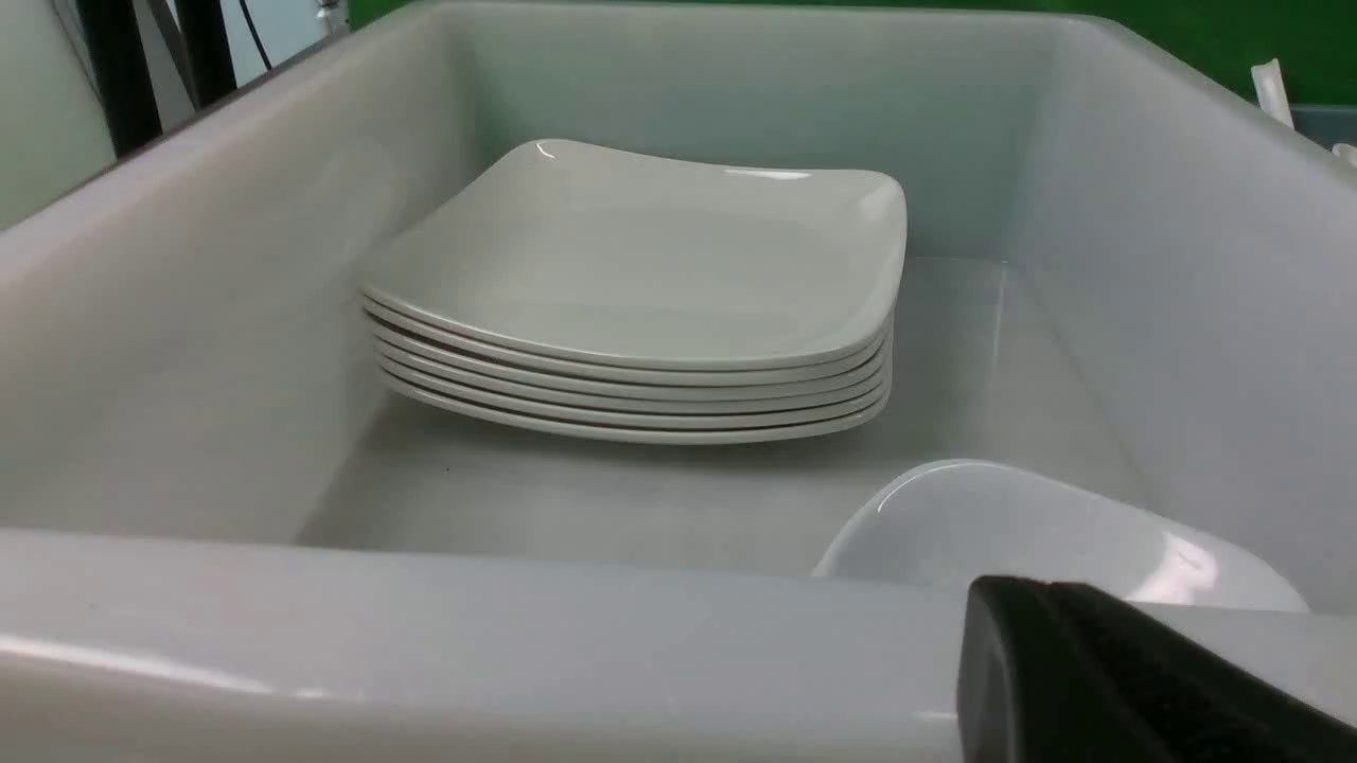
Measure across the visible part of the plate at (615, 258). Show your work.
Physical span ≈ 24.4 cm
Opposite edges: (403, 234), (898, 284)
Apparent span = √((898 − 403)² + (284 − 234)²) = 498 px
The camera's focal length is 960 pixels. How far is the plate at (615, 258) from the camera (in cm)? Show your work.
Depth = focal length × physical span ÷ apparent span = 960 × 24.4 ÷ 498 = 47.0 cm
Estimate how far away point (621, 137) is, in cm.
61.0
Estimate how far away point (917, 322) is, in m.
0.549
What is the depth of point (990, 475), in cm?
31.2
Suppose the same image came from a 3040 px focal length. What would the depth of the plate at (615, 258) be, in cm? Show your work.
Depth = focal length × physical span ÷ apparent span = 3040 × 24.4 ÷ 498 = 148.9 cm
